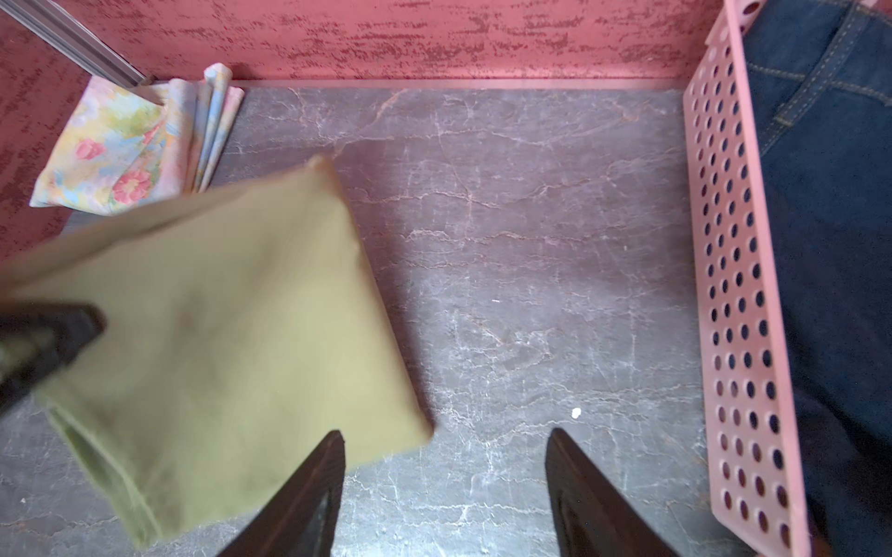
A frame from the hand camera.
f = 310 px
### fingers -> the pink perforated basket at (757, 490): lateral, vertical, depth? A rough figure will do.
Right: 7in, down: 3in and forward: 1in.

